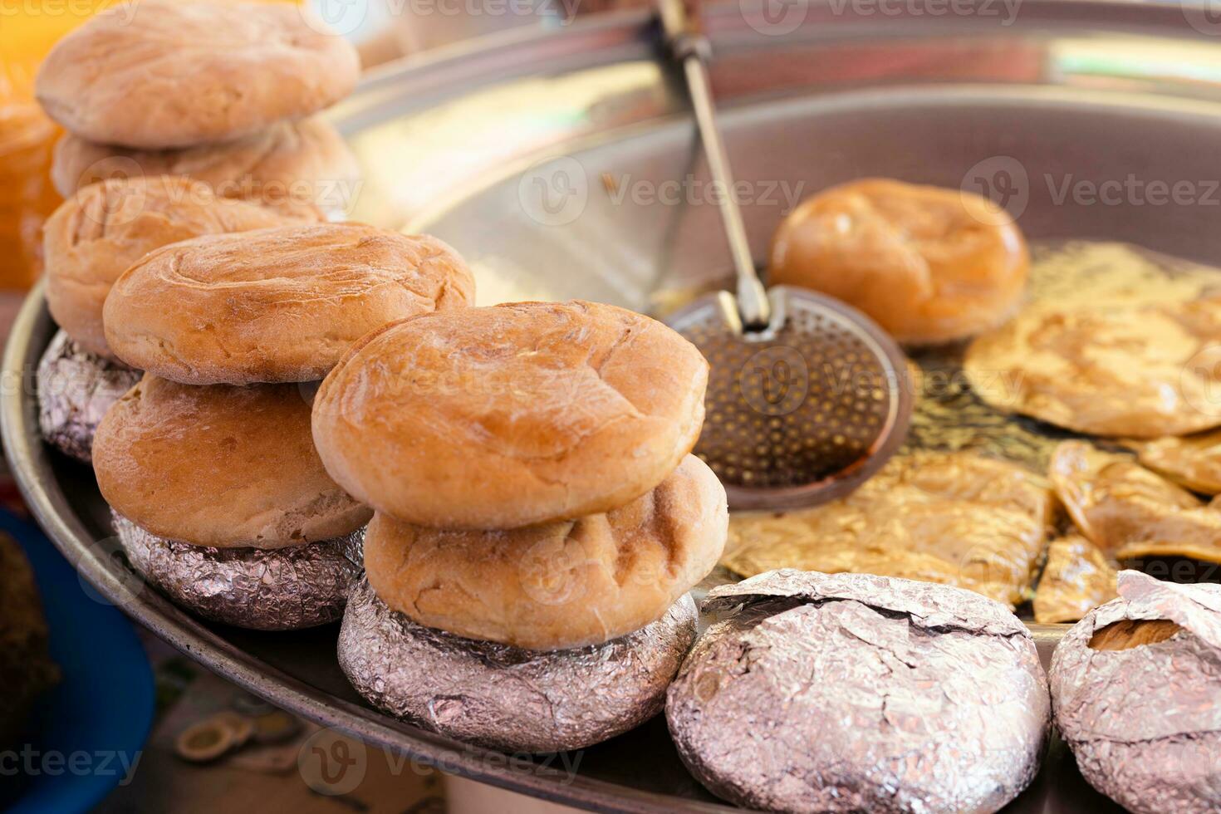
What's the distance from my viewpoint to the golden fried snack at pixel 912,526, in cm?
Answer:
67.6 centimeters
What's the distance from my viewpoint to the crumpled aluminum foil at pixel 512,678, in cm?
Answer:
46.3 centimeters
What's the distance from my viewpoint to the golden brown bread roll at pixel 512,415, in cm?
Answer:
42.9 centimeters
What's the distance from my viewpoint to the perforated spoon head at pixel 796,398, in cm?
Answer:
74.6 centimeters
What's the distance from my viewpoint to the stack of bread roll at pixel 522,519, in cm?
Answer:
42.5 centimeters
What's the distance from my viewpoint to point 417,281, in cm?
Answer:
50.2 centimeters
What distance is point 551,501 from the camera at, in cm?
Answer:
42.2 centimeters
